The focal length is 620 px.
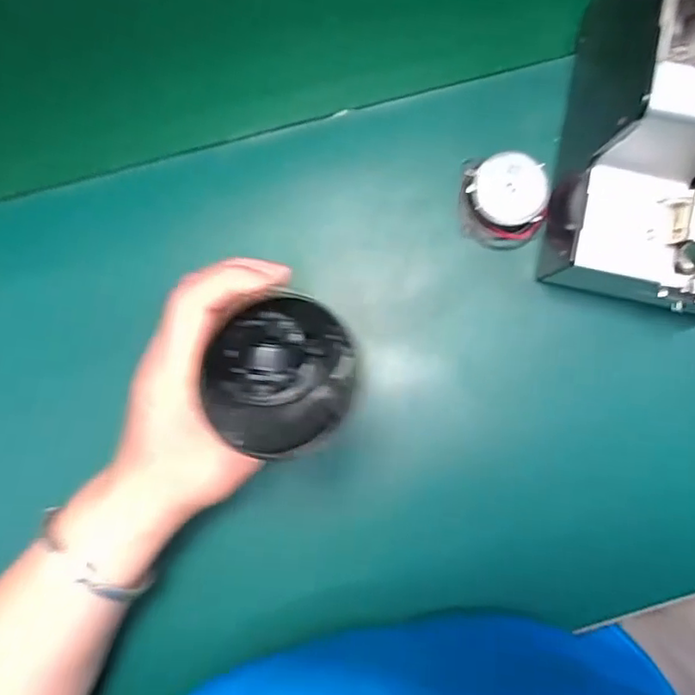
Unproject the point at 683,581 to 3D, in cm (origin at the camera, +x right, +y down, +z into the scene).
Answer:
(21.1, 14.5, 39.3)

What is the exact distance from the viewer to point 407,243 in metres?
0.39

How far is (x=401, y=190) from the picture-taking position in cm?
39.1

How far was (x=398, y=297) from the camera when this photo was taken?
1.274ft

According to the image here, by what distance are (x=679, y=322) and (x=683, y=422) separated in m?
0.07

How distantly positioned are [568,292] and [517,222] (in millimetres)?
62

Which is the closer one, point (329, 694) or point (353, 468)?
point (329, 694)

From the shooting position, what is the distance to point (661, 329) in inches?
15.19

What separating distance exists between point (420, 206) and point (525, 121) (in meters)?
0.09

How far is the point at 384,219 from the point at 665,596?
0.962 ft

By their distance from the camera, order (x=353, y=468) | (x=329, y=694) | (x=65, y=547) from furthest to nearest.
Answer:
(x=353, y=468)
(x=65, y=547)
(x=329, y=694)

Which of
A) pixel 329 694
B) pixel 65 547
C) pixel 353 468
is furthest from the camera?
pixel 353 468

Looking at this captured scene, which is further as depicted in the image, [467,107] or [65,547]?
[467,107]

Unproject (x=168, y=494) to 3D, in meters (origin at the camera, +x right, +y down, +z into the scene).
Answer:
(-0.079, 0.064, 0.292)

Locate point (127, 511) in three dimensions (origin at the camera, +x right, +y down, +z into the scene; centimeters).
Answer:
(-9.7, 7.2, 29.7)

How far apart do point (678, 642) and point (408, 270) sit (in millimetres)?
328

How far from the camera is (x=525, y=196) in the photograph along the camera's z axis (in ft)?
1.16

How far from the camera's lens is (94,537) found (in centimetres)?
29.9

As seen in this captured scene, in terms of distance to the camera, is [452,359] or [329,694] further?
[452,359]

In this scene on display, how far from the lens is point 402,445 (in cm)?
37.5

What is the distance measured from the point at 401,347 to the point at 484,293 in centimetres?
6.2

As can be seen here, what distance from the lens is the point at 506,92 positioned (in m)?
0.39

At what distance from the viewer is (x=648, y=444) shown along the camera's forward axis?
0.40 meters
